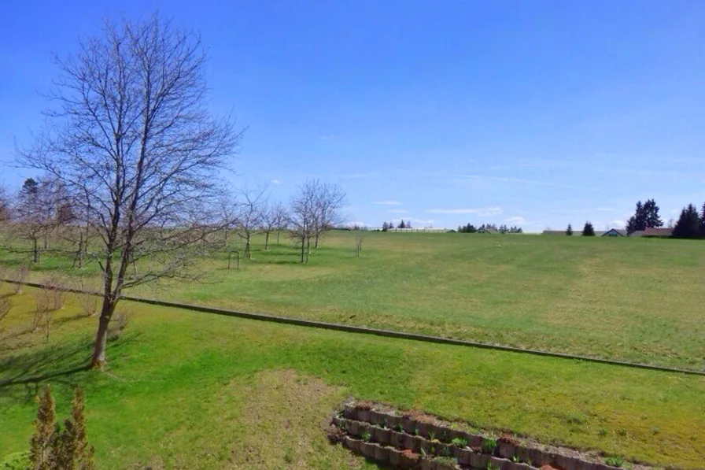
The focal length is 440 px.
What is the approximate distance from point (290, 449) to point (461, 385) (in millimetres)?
4127

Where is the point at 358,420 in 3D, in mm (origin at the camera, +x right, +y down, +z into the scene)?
(125, 3927, 9289)

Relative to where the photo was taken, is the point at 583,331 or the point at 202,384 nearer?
the point at 202,384

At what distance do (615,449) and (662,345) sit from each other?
6.85 meters

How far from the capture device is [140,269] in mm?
14844

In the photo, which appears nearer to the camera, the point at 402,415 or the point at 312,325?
the point at 402,415

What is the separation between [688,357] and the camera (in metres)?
11.9

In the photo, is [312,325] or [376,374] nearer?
[376,374]

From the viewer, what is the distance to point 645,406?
891 cm

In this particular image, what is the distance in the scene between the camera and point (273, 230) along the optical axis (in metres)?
46.4

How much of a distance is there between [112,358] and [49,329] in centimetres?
405

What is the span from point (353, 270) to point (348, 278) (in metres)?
4.19

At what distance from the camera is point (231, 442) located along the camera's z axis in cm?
884

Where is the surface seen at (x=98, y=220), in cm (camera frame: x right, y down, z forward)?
(-670, -37, 1155)

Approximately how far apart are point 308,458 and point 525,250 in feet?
143

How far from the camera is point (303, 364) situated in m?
11.9

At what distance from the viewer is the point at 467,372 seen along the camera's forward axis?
35.2 ft

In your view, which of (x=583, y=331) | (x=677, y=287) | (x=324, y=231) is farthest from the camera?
(x=324, y=231)

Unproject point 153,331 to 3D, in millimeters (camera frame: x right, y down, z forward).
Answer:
(-6705, 3227, 14703)

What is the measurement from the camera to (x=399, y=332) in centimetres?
1402

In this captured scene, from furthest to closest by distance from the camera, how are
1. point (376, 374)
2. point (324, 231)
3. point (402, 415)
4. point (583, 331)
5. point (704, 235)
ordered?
point (704, 235), point (324, 231), point (583, 331), point (376, 374), point (402, 415)

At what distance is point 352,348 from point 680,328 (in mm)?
11419

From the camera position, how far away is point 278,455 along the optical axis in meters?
8.47
